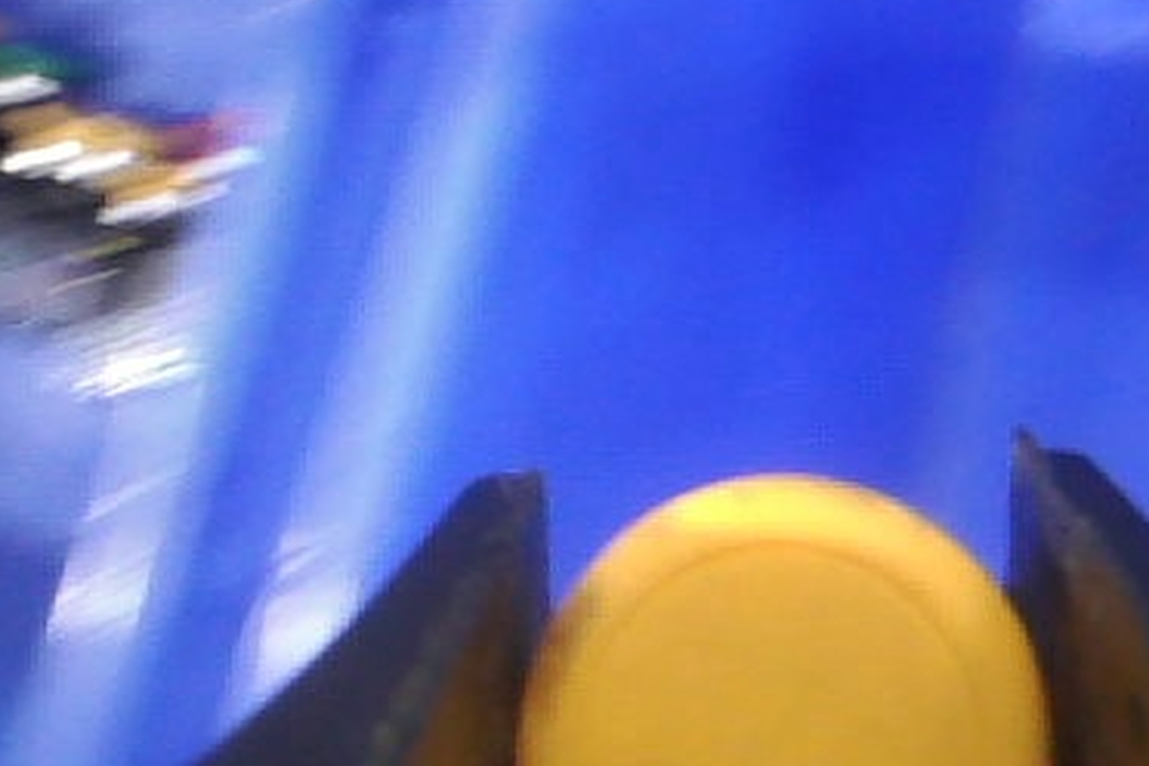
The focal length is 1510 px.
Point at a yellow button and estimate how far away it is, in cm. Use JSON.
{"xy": [782, 727], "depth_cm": 9.2}
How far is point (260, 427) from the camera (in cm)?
25.4
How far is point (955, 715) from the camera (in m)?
0.093
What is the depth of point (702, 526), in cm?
10.0
